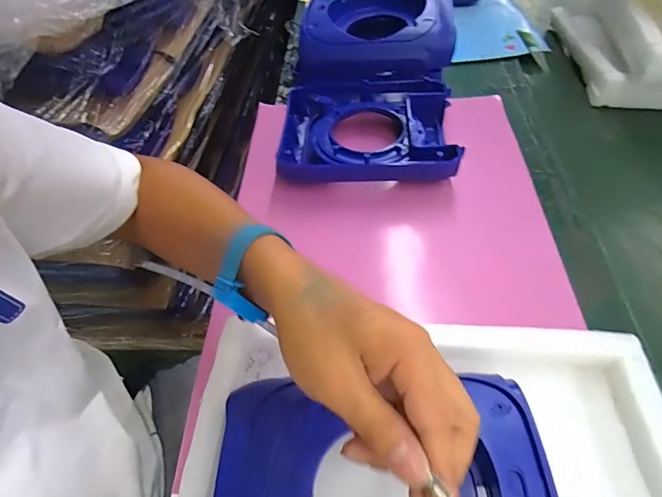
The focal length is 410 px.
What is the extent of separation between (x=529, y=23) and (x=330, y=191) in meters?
0.58

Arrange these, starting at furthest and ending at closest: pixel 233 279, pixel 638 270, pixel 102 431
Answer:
1. pixel 638 270
2. pixel 102 431
3. pixel 233 279

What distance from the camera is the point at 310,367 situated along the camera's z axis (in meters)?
0.22

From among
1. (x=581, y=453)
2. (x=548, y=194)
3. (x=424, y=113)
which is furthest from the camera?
(x=424, y=113)

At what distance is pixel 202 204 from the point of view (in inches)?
14.09

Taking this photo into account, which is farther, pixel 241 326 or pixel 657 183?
pixel 657 183

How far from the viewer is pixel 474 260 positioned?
1.589 ft

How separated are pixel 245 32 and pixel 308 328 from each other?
0.75 meters

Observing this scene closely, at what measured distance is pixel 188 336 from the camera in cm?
104.3

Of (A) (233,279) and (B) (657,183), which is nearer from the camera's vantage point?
(A) (233,279)

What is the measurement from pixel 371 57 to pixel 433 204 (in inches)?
9.66

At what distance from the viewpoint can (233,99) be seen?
37.53 inches

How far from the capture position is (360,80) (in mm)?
589

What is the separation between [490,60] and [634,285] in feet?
1.46

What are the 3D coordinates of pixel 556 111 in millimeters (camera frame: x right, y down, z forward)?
(343, -208, 627)

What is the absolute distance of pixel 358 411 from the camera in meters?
0.21

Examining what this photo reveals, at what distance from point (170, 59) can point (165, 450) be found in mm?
539

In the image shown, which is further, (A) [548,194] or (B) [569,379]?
(A) [548,194]

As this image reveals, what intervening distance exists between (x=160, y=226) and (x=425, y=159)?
29.6 centimetres

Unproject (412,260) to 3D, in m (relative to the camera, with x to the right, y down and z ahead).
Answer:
(0.100, 0.015, 0.507)

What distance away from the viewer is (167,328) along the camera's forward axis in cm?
83.4

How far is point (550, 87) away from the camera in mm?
689

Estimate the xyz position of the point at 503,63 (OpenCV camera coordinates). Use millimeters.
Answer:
(294, -316, 704)
